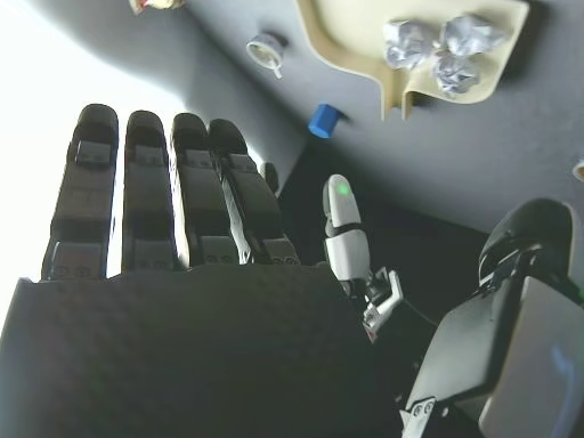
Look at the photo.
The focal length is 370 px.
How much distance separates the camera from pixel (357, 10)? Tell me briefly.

Depth: 319mm.

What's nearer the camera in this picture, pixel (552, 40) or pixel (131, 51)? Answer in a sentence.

That would be pixel (552, 40).

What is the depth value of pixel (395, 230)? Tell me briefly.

Looks like 734mm.

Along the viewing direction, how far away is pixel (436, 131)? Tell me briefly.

Somewhere near 441mm.

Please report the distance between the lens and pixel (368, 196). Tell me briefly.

Depth: 766mm.

